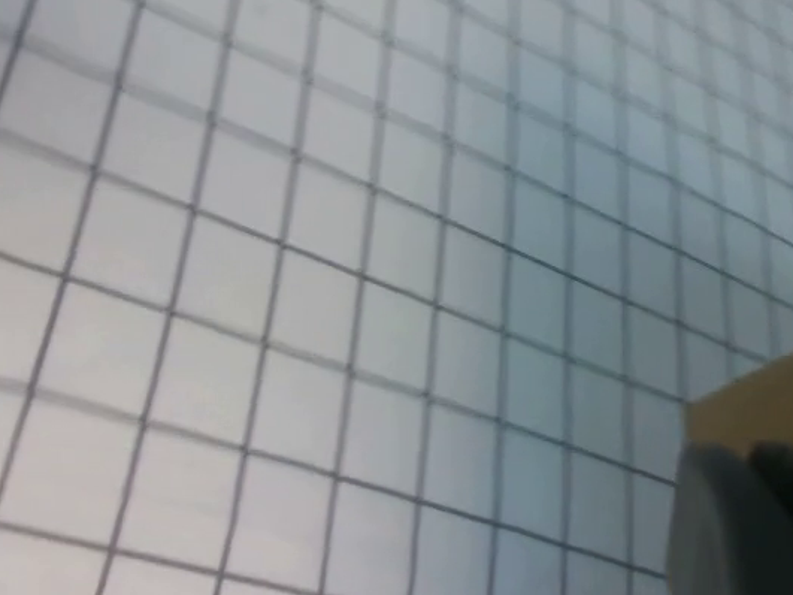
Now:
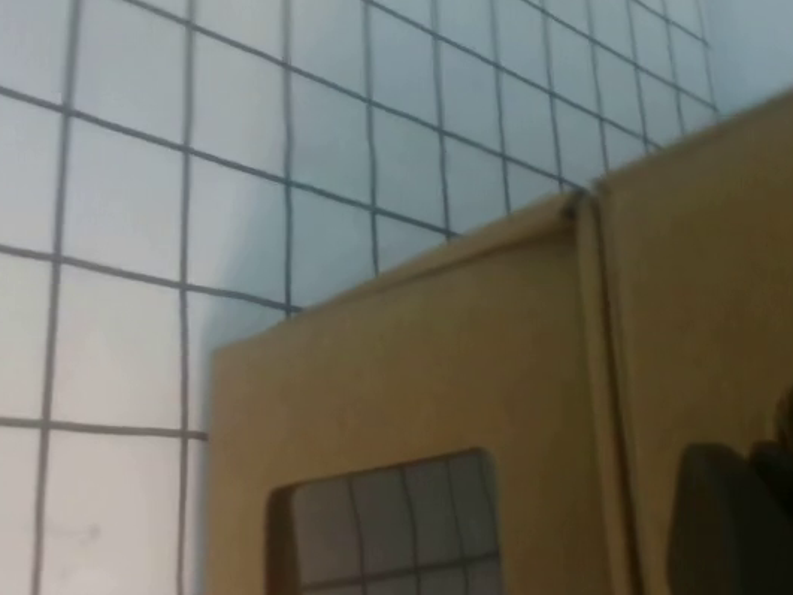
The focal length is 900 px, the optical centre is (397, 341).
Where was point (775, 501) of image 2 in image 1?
on the gripper
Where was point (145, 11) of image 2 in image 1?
[696, 339]
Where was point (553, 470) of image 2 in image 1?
out of view
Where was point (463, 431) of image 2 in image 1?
out of view
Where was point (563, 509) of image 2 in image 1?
out of view
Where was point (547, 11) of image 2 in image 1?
out of view
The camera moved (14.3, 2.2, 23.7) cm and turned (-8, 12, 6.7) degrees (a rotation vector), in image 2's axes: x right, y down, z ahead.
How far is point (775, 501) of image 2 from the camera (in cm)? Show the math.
Same point in image 1: it moves with the camera, so can't triangulate
Estimated depth ≈ 9.8 cm
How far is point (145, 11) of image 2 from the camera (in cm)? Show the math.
Same point in image 1: (696, 339)
Lens distortion: small
Without the rotation = (696, 339) rotated by (8, -12, -6.7) degrees = (491, 192)
Disparity in x = 491 − 145 = 346 px
Pixels from centre = 491 − 397 = 94 px
Depth = (focal length × move right − pixels from centre × move ahead) / disparity = (900 × 14.3 − 94 × 23.7) / 346 = (12870 − 2227.8) / 346 = 10642.2 / 346 = 30.8 cm
